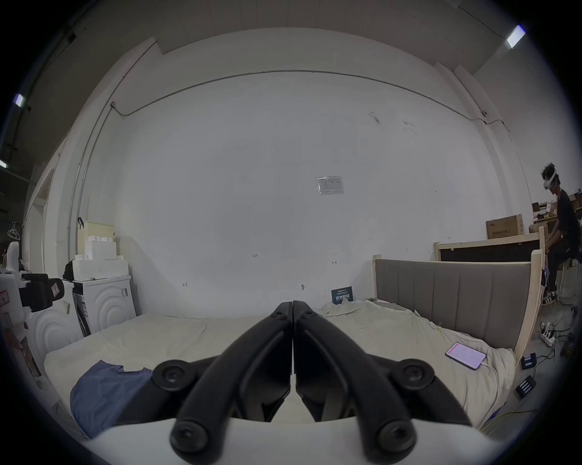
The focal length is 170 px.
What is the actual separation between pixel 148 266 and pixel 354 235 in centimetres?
187.7

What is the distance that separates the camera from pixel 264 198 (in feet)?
4.428

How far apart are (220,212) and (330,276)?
40.03 inches

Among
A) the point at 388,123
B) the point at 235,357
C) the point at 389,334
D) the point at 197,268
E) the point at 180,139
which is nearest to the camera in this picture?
the point at 235,357

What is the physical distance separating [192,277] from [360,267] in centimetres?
139.0

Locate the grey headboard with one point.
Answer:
(456,295)

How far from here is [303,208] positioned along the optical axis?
1.357m

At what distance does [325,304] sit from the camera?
1.148m

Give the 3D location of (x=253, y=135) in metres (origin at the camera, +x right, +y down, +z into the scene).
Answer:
(-0.350, -0.903, 1.413)

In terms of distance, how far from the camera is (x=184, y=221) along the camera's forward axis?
4.246 feet

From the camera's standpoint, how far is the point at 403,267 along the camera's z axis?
0.865m

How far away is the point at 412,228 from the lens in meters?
1.392

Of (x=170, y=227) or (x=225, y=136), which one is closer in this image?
(x=170, y=227)

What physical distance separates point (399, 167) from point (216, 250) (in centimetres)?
190.4

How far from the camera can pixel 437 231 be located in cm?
140.5

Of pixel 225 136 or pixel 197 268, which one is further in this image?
pixel 225 136

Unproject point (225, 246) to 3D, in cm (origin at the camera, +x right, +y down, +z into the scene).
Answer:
(-51.0, 11.2, 128.8)

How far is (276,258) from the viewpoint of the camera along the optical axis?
1.297 metres
